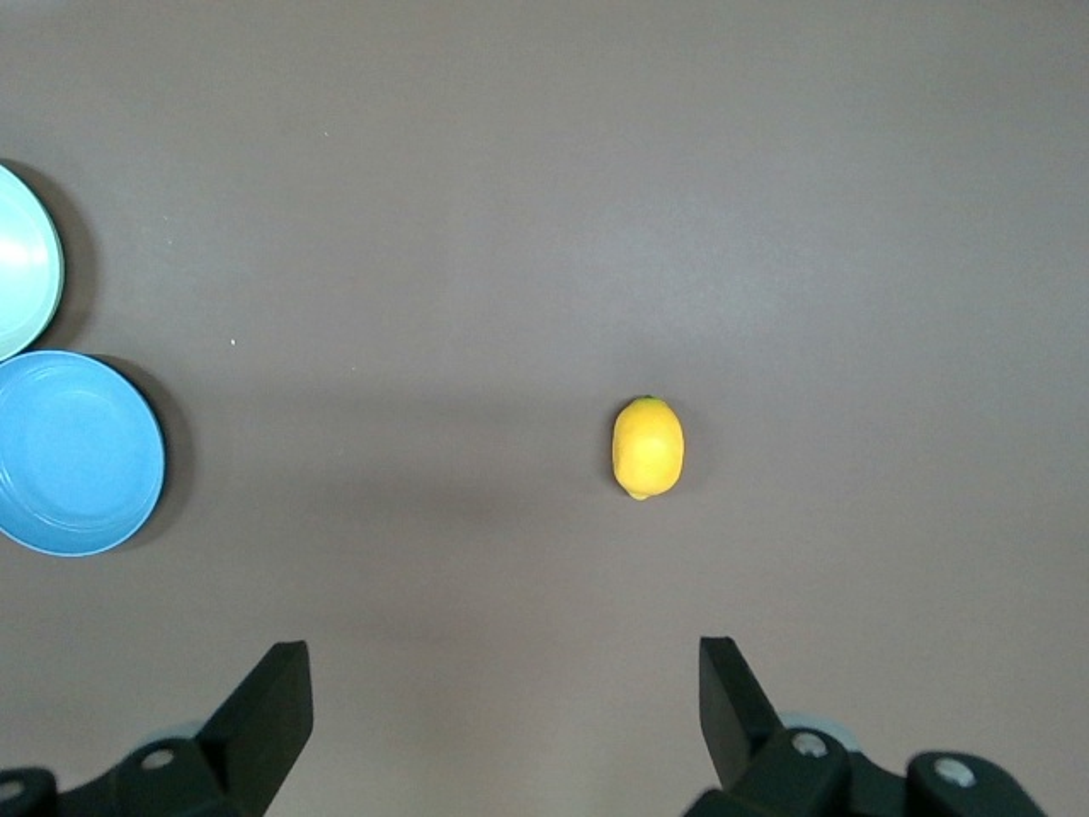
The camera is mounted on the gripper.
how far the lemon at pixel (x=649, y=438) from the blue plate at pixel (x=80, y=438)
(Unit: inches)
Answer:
Somewhere around 21.3 inches.
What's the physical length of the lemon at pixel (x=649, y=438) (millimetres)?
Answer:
around 87 millimetres
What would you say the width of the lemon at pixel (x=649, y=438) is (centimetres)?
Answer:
Probably around 5.9 centimetres.
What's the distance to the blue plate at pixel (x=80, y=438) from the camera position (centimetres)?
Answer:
The camera is 62.9 centimetres from the blue plate at pixel (x=80, y=438).
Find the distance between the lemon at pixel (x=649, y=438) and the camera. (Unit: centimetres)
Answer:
Close to 55.6 centimetres.
